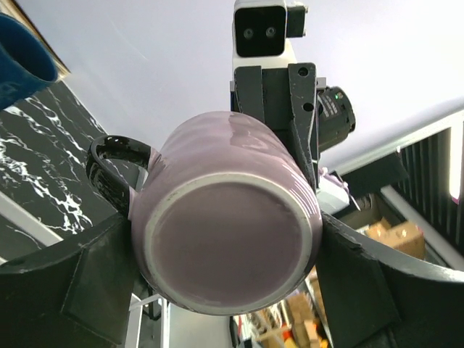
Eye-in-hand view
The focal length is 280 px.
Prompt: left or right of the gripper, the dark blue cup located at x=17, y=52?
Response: Left

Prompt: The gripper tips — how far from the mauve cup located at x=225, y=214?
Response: 45 mm

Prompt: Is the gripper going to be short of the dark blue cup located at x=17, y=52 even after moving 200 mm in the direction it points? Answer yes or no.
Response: Yes

